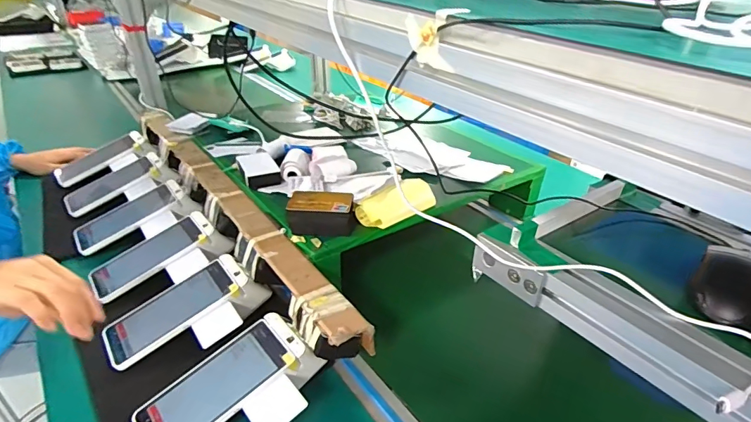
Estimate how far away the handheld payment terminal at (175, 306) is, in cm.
59.7
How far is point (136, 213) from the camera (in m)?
0.789
